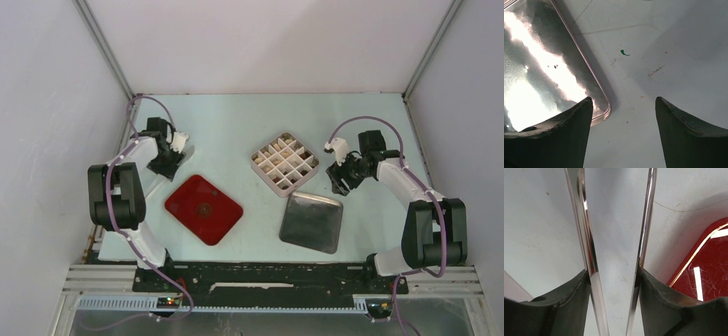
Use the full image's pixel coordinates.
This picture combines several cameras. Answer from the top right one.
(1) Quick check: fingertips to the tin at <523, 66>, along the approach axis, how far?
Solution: That'd be 7 cm.
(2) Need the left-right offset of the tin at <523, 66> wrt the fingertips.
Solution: Something like 13 cm left.
